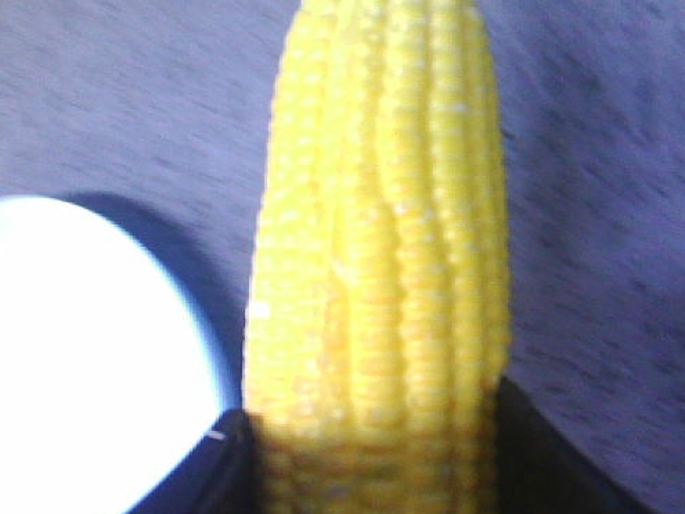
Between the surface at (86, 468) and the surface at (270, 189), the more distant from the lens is the surface at (86, 468).
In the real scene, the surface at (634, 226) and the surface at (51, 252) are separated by 20.3 cm, point to point.
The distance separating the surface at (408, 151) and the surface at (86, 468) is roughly 19.9 cm.
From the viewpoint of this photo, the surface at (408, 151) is 10.3 cm away.
